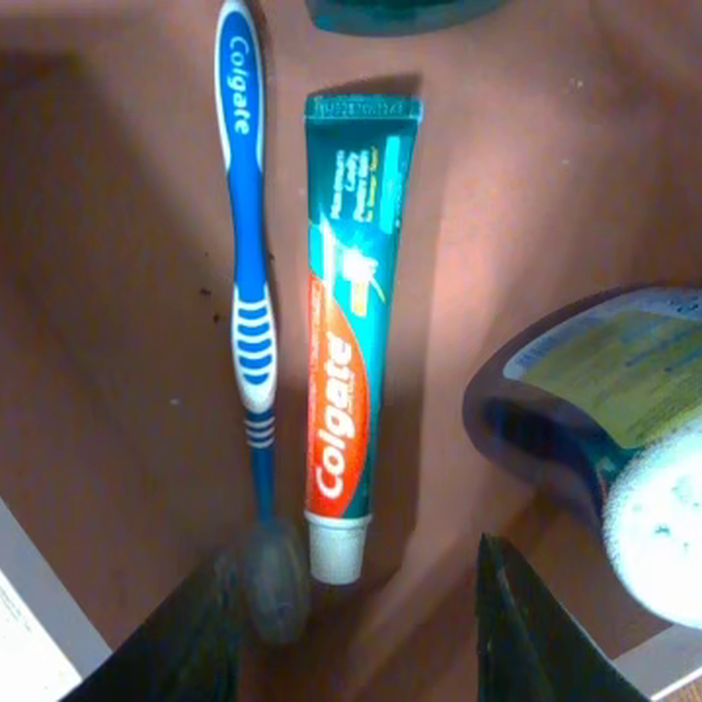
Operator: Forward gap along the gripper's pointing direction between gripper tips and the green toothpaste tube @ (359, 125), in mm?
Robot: 123
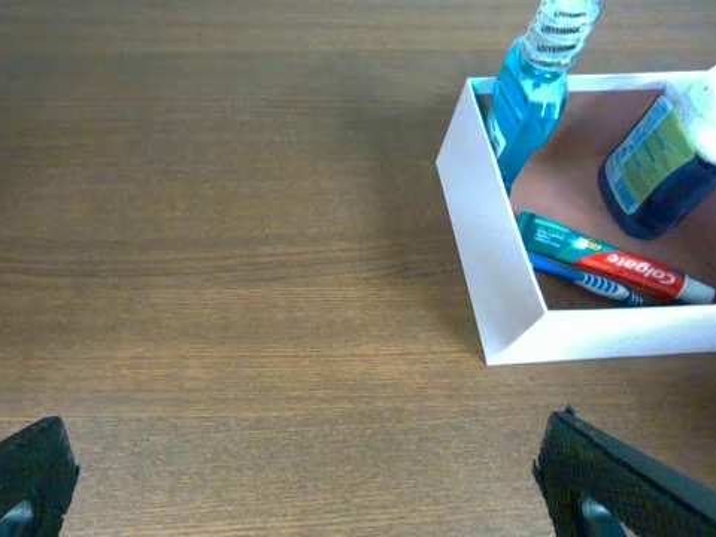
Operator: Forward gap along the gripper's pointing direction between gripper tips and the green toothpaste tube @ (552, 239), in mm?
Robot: 284
